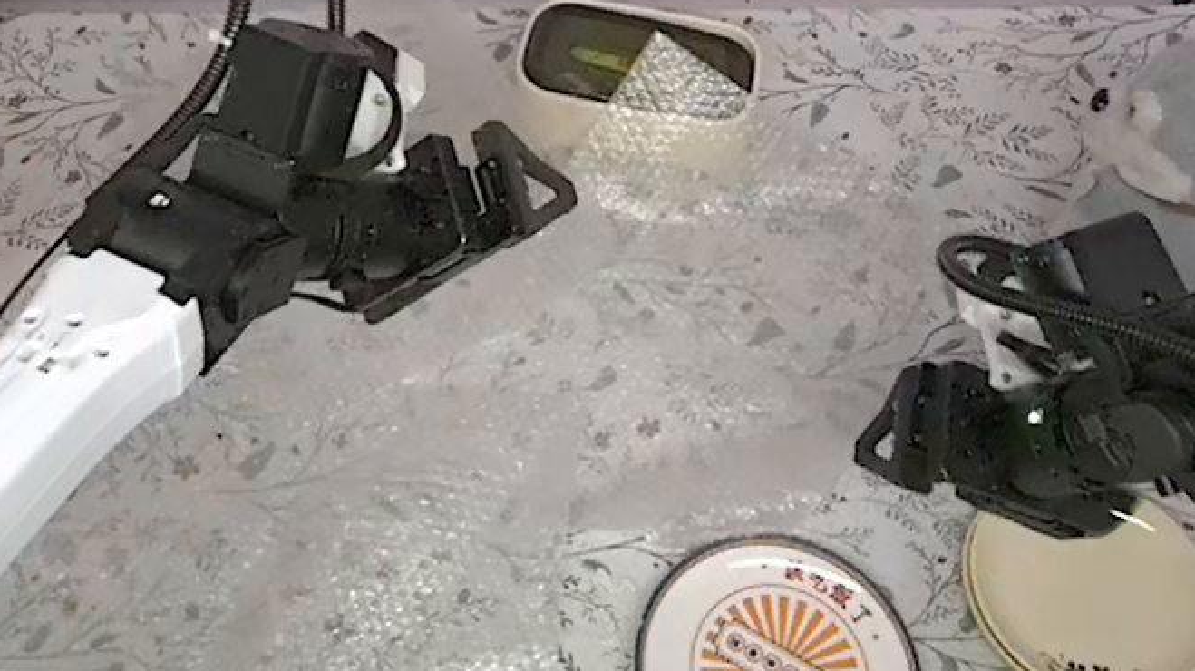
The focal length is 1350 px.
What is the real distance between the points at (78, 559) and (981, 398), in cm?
59.7
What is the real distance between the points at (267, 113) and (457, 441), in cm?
40.9
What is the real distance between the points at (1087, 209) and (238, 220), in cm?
67.9
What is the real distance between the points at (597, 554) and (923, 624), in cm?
21.7
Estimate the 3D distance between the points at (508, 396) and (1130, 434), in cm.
49.2
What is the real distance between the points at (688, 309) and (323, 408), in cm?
28.6
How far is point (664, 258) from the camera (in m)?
1.068
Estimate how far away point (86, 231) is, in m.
0.565
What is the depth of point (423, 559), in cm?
89.7
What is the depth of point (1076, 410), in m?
0.644
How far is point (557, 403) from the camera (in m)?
0.971
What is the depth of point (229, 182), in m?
0.622
